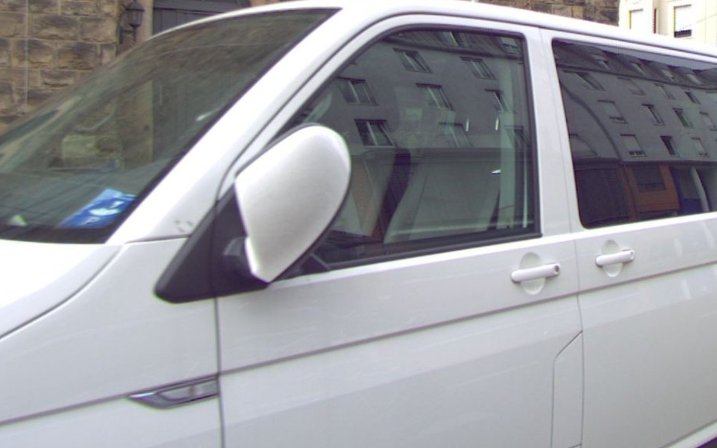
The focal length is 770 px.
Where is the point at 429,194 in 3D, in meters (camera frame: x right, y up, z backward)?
(0.24, 0.10, -2.59)

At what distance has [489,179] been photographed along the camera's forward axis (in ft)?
7.87

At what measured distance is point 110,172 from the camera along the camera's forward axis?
1645mm

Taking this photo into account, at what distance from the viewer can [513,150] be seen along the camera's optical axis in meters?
2.24

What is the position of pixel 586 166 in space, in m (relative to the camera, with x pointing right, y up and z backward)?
(0.66, 0.16, -2.16)

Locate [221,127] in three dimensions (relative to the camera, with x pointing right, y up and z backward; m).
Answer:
(-0.27, 0.19, -1.60)

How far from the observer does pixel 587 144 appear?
2246mm

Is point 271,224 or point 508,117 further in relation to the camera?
point 271,224

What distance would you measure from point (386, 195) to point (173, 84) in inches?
45.7

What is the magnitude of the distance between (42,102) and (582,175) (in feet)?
6.38

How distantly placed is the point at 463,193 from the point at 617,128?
533mm

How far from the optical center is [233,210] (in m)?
3.43

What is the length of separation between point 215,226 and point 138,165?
172 cm

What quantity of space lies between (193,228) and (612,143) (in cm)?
177

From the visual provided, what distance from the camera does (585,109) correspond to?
2.28 metres

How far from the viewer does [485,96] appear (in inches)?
88.3

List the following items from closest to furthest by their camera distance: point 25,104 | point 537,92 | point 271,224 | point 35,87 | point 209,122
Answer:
point 209,122
point 537,92
point 25,104
point 35,87
point 271,224

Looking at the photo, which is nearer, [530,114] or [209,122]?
[209,122]

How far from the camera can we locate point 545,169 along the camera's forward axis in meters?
2.18

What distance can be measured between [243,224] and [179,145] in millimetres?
1886

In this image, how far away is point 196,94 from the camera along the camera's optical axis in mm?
1655

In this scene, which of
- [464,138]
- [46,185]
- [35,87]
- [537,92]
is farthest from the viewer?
[35,87]

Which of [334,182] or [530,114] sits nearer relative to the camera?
[530,114]
